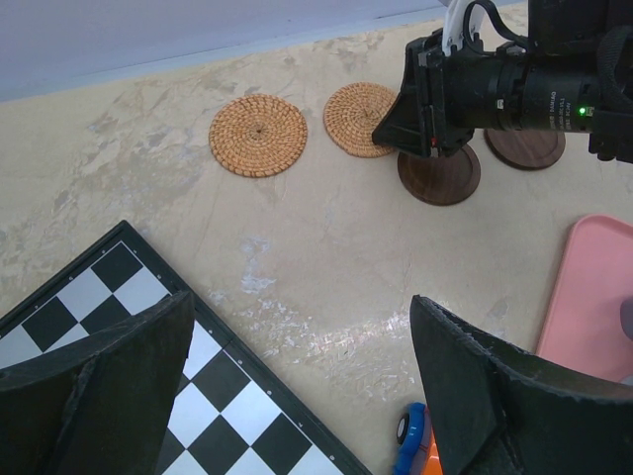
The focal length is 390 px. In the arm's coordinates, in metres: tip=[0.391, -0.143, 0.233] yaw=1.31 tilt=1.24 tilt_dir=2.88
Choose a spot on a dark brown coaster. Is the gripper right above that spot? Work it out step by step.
Dark brown coaster: pixel (445, 180)
Where the gripper would land: (310, 359)
Offset right in the picture ≈ 0.142 m
Offset up in the picture ≈ 0.181 m
Picture right, in the arm's axes = (cos(yaw), sin(yaw)) = (cos(1.31), sin(1.31)) = (0.258, 0.966)
Picture up, in the arm's axes = (-sin(yaw), cos(yaw)) = (-0.966, 0.258)
Move = offset right × picture right + offset up × picture up = 0.142 × (0.258, 0.966) + 0.181 × (-0.966, 0.258) = (-0.138, 0.184) m
New position = tip + move = (0.391, -0.143) + (-0.138, 0.184) = (0.253, 0.041) m
Length of the move = √((-0.138)² + 0.184²) = 0.230 m
Lined up (within 0.02 m)? 0.230 ≥ 0.02, so no
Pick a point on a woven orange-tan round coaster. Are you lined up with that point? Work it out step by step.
Woven orange-tan round coaster: pixel (258, 134)
Where the gripper would land: (310, 359)
Offset right in the picture ≈ -0.059 m
Offset up in the picture ≈ 0.237 m
Picture right, in the arm's axes = (cos(yaw), sin(yaw)) = (cos(1.31), sin(1.31)) = (0.258, 0.966)
Picture up, in the arm's axes = (-sin(yaw), cos(yaw)) = (-0.966, 0.258)
Move = offset right × picture right + offset up × picture up = -0.059 × (0.258, 0.966) + 0.237 × (-0.966, 0.258) = (-0.244, 0.004) m
New position = tip + move = (0.391, -0.143) + (-0.244, 0.004) = (0.147, -0.139) m
Length of the move = √((-0.244)² + 0.004²) = 0.244 m
Lined up (within 0.02 m)? 0.244 ≥ 0.02, so no
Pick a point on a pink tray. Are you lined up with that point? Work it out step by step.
Pink tray: pixel (584, 338)
Where the gripper would land: (310, 359)
Offset right in the picture ≈ 0.256 m
Offset up in the picture ≈ 0.017 m
Picture right, in the arm's axes = (cos(yaw), sin(yaw)) = (cos(1.31), sin(1.31)) = (0.258, 0.966)
Picture up, in the arm's axes = (-sin(yaw), cos(yaw)) = (-0.966, 0.258)
Move = offset right × picture right + offset up × picture up = 0.256 × (0.258, 0.966) + 0.017 × (-0.966, 0.258) = (0.050, 0.252) m
New position = tip + move = (0.391, -0.143) + (0.050, 0.252) = (0.441, 0.109) m
Length of the move = √(0.050² + 0.252²) = 0.257 m
Lined up (within 0.02 m)? 0.257 ≥ 0.02, so no
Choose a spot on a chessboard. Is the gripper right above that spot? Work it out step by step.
Chessboard: pixel (238, 423)
Where the gripper would land: (310, 359)
Offset right in the picture ≈ -0.057 m
Offset up in the picture ≈ -0.051 m
Picture right, in the arm's axes = (cos(yaw), sin(yaw)) = (cos(1.31), sin(1.31)) = (0.258, 0.966)
Picture up, in the arm's axes = (-sin(yaw), cos(yaw)) = (-0.966, 0.258)
Move = offset right × picture right + offset up × picture up = -0.057 × (0.258, 0.966) + (-0.051) × (-0.966, 0.258) = (0.035, -0.068) m
New position = tip + move = (0.391, -0.143) + (0.035, -0.068) = (0.426, -0.211) m
Length of the move = √(0.035² + (-0.068)²) = 0.076 m
Lined up (within 0.02 m)? 0.076 ≥ 0.02, so no
